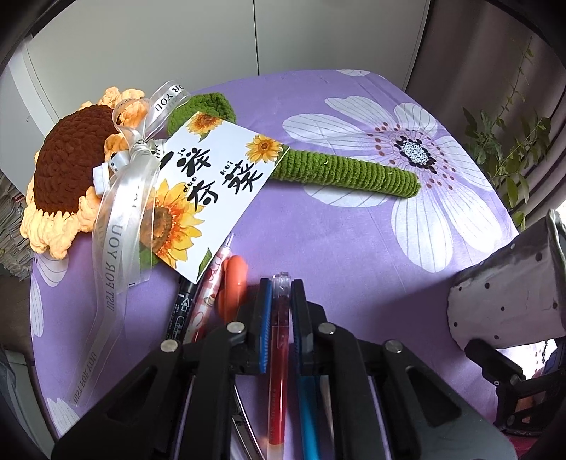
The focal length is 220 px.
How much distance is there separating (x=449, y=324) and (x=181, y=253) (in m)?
0.185

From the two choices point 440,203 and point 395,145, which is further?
point 395,145

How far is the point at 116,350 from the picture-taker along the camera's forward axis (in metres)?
0.103

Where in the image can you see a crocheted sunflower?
(67,166)

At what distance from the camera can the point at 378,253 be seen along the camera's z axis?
14.1 cm

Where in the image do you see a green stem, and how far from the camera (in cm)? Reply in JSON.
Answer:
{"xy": [353, 170], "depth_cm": 14.7}

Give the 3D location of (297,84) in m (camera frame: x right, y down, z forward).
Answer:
(0.018, -0.202, 0.250)

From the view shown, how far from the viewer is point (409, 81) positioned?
1.889 ft

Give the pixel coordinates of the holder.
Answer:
[512, 293]

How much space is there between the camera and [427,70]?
477 millimetres

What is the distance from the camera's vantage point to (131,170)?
0.333ft

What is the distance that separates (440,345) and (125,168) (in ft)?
0.777

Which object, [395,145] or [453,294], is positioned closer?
[453,294]

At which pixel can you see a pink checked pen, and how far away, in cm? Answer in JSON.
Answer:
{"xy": [209, 287], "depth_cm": 12.1}

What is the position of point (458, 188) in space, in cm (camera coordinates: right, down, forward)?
(18.5, -4.5, 17.3)

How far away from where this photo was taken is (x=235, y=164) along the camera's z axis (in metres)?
0.139

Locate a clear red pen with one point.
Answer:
[279,329]

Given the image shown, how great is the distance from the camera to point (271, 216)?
154 millimetres

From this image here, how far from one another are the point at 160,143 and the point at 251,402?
18.7cm

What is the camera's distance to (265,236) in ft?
0.482

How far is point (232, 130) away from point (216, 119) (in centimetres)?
2.0

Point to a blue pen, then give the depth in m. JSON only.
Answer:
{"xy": [307, 406], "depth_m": 0.088}

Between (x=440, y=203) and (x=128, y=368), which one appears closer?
(x=128, y=368)
